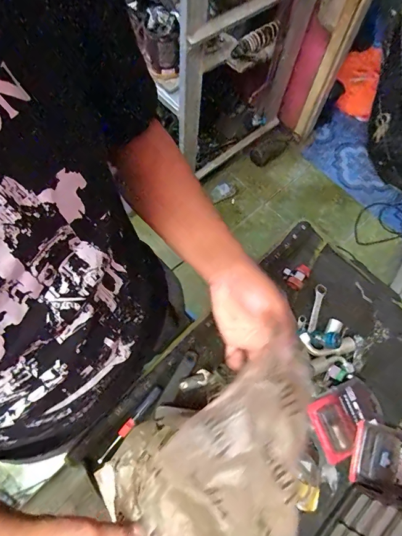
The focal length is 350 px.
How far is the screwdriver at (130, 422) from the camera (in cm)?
61.6
